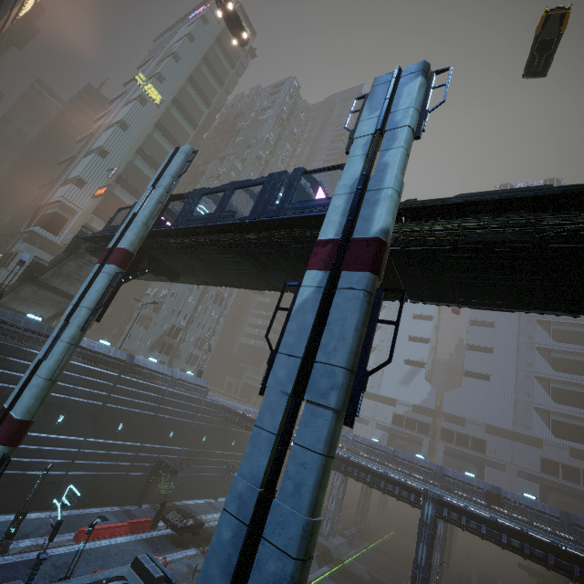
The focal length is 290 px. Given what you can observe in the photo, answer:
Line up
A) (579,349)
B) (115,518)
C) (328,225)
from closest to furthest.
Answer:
(328,225)
(115,518)
(579,349)

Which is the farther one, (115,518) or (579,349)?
(579,349)

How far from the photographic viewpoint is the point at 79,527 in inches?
963

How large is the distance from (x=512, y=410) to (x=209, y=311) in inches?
2414

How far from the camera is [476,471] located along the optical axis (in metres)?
54.9

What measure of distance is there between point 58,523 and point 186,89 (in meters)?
60.3

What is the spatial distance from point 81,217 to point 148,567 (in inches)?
1662

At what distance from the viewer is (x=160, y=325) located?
49969 millimetres

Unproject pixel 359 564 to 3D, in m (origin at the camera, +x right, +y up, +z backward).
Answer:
(9.02, -36.64, -39.28)

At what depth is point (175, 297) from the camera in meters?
51.8

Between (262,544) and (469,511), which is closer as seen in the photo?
(262,544)

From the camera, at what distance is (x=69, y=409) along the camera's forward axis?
2591 centimetres

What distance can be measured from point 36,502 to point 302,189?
33.0 m

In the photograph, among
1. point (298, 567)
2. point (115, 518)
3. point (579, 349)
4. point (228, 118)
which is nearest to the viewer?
point (298, 567)

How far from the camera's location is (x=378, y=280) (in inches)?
302

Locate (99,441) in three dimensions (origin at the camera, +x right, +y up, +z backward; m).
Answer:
(-18.41, -14.23, -27.86)

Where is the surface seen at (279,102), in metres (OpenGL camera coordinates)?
(-2.92, 44.90, -69.25)

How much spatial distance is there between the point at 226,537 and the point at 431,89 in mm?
14312

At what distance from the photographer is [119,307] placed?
5766cm

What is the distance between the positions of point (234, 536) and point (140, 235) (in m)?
15.2

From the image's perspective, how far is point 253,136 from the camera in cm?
6731

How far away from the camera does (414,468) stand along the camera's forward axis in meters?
38.6
